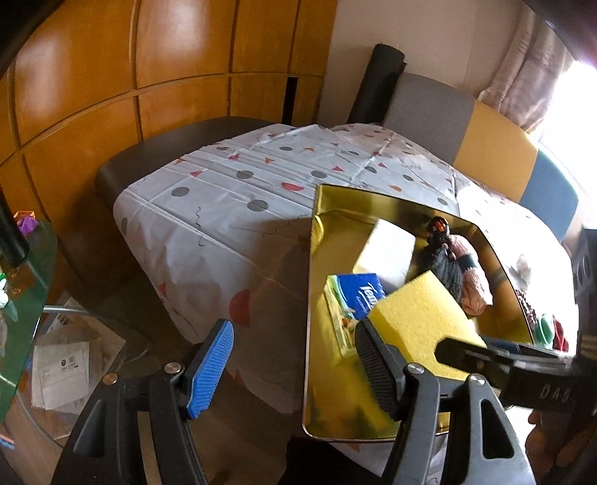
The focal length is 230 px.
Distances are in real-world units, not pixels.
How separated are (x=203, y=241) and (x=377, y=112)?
110.2 cm

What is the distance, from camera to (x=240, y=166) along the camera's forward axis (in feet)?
1.31

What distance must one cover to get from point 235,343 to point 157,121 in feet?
2.40

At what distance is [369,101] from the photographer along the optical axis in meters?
0.91

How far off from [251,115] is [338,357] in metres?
1.04

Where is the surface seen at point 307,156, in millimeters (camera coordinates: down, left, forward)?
(-226, -31, 463)

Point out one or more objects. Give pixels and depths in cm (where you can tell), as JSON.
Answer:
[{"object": "tablecloth", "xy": [224, 209], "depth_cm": 30.4}, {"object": "blue tissue pack", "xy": [360, 294], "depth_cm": 19.8}, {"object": "glass side table", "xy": [22, 298]}]

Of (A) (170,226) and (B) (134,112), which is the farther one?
(B) (134,112)

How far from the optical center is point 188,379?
6.7 cm

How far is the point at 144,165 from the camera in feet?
1.31

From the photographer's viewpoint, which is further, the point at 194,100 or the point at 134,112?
the point at 194,100

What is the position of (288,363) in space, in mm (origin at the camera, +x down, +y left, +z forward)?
(88, 4, 183)

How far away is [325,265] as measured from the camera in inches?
10.12

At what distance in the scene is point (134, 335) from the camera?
0.62m

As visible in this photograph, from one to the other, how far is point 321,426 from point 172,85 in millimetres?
872

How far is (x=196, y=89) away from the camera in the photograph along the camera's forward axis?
0.58m

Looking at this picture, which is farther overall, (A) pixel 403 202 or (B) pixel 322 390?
(A) pixel 403 202

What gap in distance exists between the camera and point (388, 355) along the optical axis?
3.28 inches
